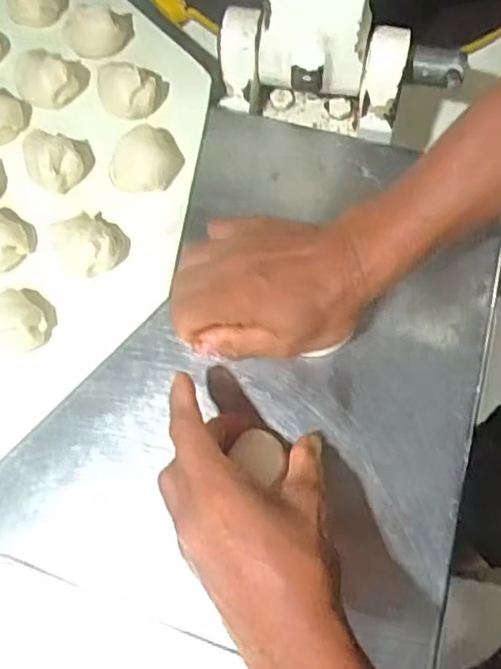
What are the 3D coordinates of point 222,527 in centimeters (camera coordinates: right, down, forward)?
(-1.4, 9.8, 33.4)

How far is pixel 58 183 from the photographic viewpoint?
18.58 inches

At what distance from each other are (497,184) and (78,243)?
0.269 meters

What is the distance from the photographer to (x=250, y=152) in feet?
1.654

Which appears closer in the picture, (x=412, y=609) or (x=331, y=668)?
(x=331, y=668)

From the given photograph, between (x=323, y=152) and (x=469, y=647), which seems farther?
(x=469, y=647)

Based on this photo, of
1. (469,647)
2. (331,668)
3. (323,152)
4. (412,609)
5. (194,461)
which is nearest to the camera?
(331,668)

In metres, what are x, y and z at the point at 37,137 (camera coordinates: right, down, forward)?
(-0.156, -0.145, 0.471)

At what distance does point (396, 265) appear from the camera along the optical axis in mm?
387

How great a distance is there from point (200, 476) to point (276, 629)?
0.268 feet

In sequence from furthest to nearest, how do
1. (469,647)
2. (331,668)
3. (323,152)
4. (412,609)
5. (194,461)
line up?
(469,647)
(323,152)
(412,609)
(194,461)
(331,668)

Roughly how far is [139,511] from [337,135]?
0.322 m

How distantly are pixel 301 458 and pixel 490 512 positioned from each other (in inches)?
15.29

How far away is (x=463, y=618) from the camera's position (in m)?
1.097

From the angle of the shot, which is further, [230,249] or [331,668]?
[230,249]

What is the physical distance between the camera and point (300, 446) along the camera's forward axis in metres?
0.392

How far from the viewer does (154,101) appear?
50.0cm

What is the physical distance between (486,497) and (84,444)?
0.425 m

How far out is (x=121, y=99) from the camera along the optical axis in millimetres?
489

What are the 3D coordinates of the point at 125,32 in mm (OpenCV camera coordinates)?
(-102, -245, 516)

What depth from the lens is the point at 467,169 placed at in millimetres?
353

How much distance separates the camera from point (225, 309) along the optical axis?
0.404 m

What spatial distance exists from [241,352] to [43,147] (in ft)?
0.690
